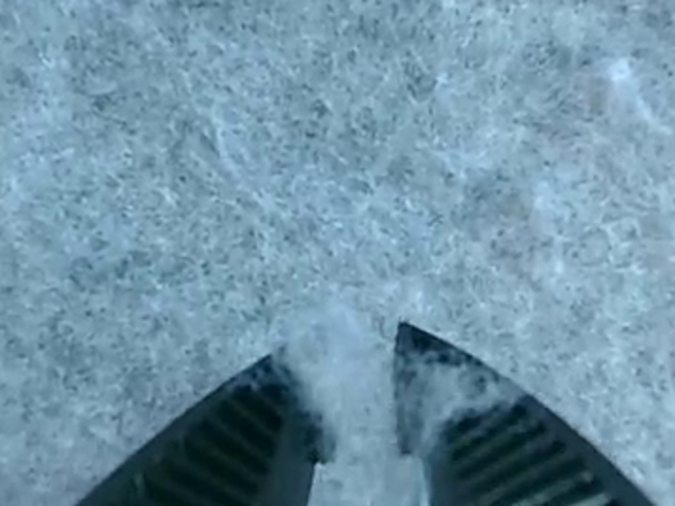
1. Which is nearer in depth, pixel column 640, row 431 or pixel column 212, row 421?
Pixel column 212, row 421
2. Could you tell me how far apart pixel column 104, row 216 and pixel column 212, row 421 really are in cm?
Approximately 4.6 centimetres
3. What's the depth to pixel column 309, row 150 in cm?
Approximately 13.9 centimetres
4. camera to pixel column 104, row 216 distance pls
Measure in cm.
Approximately 14.4 centimetres
5. Camera distance of pixel column 647, row 102 in cm?
Approximately 13.4 centimetres
6. distance from pixel column 560, row 53 to pixel column 55, row 189 in cm?
Approximately 8.5 centimetres
7. Depth estimate for pixel column 55, row 189, please. Measure in cm.
Approximately 14.3 centimetres
